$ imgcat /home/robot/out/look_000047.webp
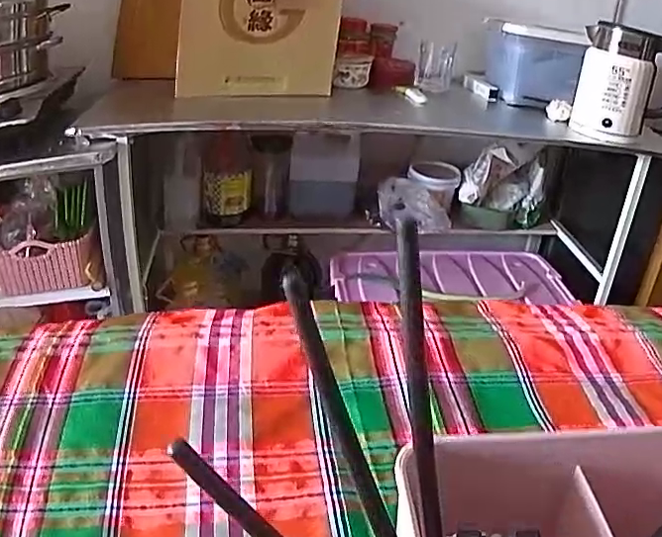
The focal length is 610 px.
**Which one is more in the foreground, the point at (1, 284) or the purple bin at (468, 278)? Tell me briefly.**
The closer one is the point at (1, 284).

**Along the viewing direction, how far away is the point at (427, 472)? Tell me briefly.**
It's about 5.3 inches away.

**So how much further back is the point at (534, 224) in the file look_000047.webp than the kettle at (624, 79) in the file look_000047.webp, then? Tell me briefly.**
Around 18.3 inches, I think.

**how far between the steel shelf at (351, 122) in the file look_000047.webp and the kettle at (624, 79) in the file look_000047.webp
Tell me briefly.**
The distance is about 20.5 inches.

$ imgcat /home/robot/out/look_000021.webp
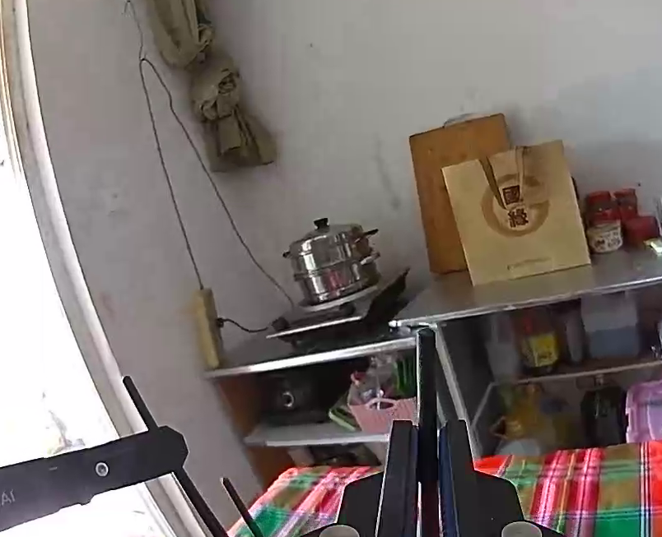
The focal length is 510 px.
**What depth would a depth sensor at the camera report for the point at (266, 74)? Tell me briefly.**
Approximately 67.6 inches.

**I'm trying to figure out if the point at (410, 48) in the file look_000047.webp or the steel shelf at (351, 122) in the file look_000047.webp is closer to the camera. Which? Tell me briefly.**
The steel shelf at (351, 122) in the file look_000047.webp, I think.

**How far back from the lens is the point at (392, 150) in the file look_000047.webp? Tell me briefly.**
The point at (392, 150) in the file look_000047.webp sits about 58.6 inches away.

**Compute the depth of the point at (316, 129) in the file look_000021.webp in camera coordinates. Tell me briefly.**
66.5 inches, roughly.

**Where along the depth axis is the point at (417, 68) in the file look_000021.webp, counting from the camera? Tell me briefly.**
About 58.3 inches.

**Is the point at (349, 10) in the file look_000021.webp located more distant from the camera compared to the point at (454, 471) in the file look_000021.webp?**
Yes.

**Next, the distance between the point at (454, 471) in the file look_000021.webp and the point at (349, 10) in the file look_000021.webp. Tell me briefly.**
About 66.6 inches, straight-line.

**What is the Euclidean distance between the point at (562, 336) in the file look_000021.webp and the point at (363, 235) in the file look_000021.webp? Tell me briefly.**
Approximately 25.1 inches.

